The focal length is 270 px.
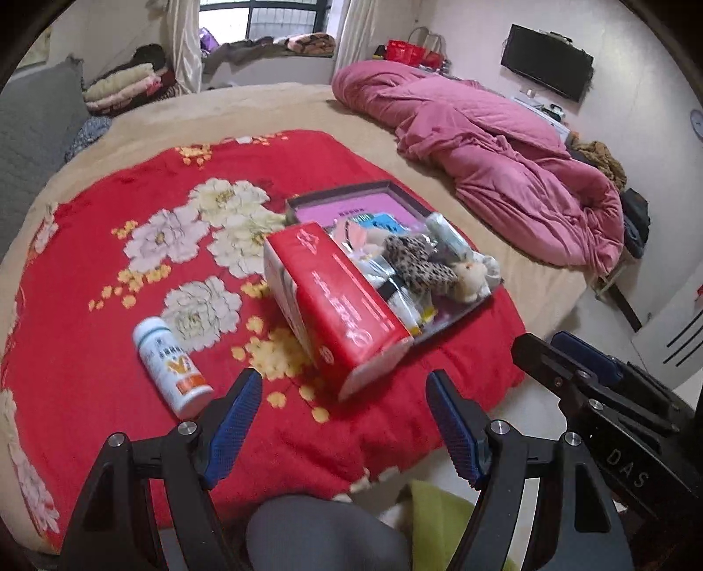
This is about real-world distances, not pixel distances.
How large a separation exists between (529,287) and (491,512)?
528 mm

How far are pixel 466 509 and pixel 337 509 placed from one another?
0.137 metres

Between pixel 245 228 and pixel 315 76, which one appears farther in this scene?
pixel 315 76

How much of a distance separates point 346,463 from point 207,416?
7.69 inches

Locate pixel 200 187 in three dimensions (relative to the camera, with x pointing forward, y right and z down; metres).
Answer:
(0.459, -0.297, -0.229)

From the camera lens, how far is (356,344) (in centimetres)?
22.3

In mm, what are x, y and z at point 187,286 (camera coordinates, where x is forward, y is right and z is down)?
(323, -217, -20)

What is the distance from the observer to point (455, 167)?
1.911 ft

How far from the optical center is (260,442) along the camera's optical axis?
224 mm

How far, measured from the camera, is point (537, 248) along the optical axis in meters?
0.497

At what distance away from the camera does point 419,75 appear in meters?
0.886

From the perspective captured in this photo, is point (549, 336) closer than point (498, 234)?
Yes

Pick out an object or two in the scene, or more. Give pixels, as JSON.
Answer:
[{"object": "red floral blanket", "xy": [110, 246]}]

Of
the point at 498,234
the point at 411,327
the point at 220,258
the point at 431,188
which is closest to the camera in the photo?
the point at 411,327

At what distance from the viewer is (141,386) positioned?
9.06 inches

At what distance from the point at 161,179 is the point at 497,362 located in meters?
0.732

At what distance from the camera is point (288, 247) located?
0.278 metres

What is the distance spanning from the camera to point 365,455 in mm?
244
